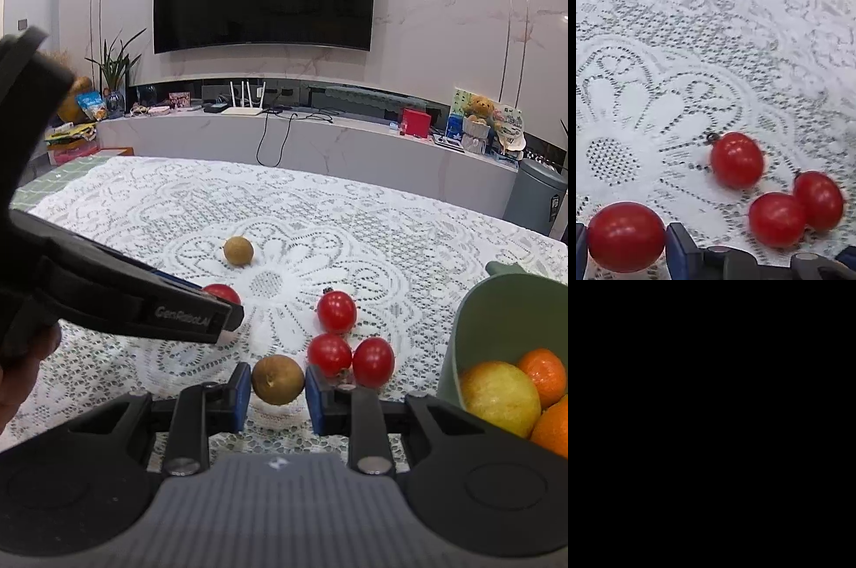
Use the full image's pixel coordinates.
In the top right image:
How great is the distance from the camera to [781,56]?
1.162 ft

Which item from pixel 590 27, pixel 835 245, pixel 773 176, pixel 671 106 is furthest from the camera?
pixel 590 27

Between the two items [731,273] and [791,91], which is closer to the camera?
[731,273]

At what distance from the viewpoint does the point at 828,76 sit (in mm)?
353

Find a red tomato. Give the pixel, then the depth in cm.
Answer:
[626,236], 14.0 cm

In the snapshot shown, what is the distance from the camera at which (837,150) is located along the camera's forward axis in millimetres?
282

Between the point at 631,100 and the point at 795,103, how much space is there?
0.415ft

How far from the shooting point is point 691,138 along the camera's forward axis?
251 millimetres

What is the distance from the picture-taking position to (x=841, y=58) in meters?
0.385

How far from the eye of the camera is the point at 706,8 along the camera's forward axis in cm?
38.6

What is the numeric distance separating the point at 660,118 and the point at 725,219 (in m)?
0.081

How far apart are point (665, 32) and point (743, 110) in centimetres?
10.6

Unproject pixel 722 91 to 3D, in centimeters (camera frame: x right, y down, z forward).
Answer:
(0.5, -3.5, 29.4)

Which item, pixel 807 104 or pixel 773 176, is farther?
pixel 807 104

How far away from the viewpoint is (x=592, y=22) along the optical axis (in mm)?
320

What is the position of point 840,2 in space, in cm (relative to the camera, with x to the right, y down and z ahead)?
(17.6, -18.2, 50.7)

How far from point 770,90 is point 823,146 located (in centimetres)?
6.3

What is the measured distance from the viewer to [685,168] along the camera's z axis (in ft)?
0.764
